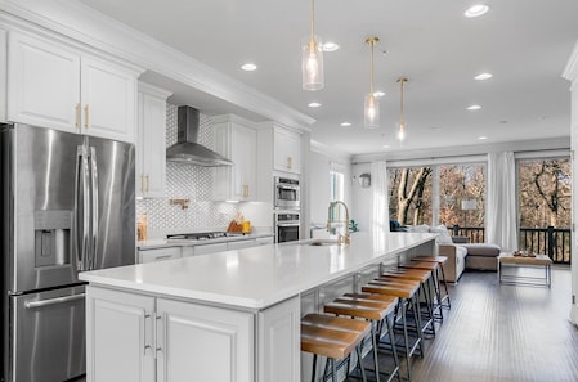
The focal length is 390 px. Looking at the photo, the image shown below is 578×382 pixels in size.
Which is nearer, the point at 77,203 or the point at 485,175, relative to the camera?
the point at 77,203

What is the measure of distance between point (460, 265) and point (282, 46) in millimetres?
4981

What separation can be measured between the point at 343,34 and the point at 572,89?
2804 millimetres

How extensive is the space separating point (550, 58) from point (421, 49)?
55.4 inches

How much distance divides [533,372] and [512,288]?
11.3 ft

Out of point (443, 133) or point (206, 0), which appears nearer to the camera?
point (206, 0)

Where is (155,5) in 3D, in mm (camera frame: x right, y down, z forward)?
(-994, -1363, 2926)

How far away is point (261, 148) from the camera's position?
5.70m

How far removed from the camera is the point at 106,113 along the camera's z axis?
3125 mm

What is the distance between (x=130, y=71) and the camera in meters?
3.39

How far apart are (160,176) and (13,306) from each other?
6.63ft

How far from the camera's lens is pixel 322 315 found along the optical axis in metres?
2.04

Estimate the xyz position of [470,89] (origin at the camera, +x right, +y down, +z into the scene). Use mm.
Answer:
(2266, -1262, 5037)

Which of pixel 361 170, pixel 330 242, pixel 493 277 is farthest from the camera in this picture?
pixel 361 170

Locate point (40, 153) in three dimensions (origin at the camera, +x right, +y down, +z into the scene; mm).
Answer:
(-1630, -241, 2517)

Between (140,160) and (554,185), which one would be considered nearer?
(140,160)

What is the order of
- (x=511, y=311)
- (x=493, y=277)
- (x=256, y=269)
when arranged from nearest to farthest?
(x=256, y=269) < (x=511, y=311) < (x=493, y=277)

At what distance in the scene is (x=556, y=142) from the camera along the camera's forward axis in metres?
8.49

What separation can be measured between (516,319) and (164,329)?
410cm

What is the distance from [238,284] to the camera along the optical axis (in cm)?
152

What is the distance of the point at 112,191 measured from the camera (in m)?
2.99

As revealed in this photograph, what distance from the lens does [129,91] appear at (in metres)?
3.35

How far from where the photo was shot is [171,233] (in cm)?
469
